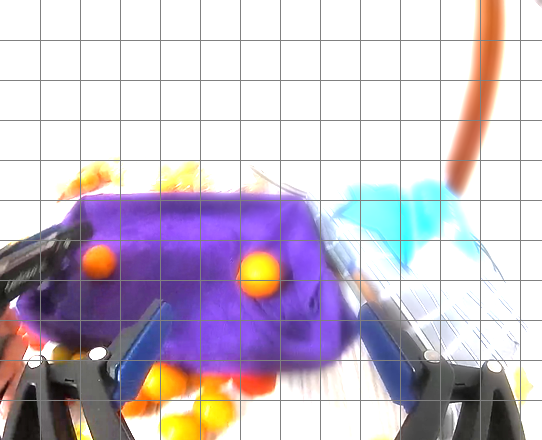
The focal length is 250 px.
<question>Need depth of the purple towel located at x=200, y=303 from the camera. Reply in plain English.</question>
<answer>The range from the camera to the purple towel located at x=200, y=303 is 22.6 centimetres.</answer>
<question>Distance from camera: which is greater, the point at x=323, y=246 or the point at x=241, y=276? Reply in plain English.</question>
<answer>Seen from the camera, of the point at x=323, y=246 and the point at x=241, y=276 the further one is the point at x=323, y=246.</answer>
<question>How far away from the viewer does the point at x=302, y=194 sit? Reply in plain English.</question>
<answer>The distance between the lens and the point at x=302, y=194 is 34.9 centimetres.</answer>
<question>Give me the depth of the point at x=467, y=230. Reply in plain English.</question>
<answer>Relative to the camera, the point at x=467, y=230 sits at a depth of 25.0 centimetres.</answer>
